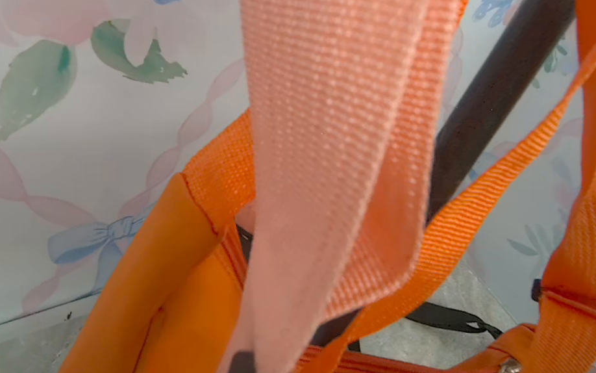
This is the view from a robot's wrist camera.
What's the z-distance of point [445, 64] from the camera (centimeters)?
6.4

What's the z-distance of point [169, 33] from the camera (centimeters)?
33.3

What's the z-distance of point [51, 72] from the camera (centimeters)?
30.2

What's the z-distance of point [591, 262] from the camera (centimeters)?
19.8

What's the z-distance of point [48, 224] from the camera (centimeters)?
40.0

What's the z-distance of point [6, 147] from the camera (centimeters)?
32.3

